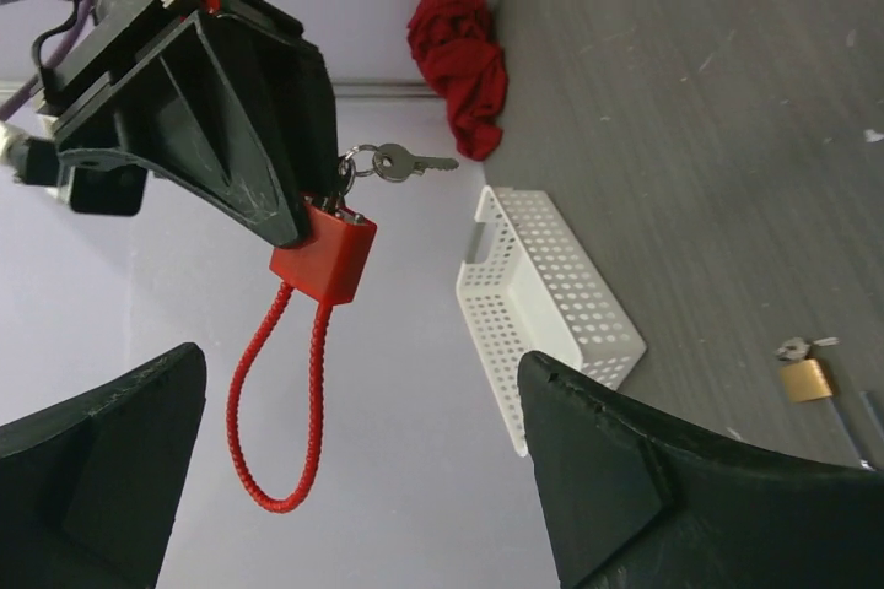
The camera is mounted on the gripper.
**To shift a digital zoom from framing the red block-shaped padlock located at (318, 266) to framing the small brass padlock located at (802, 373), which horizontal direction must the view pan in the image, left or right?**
right

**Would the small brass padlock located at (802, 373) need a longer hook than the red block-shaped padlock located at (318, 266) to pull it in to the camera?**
yes

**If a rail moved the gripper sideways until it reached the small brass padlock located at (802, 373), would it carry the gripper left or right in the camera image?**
right

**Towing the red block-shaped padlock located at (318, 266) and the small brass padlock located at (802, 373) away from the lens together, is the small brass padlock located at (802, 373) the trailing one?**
no

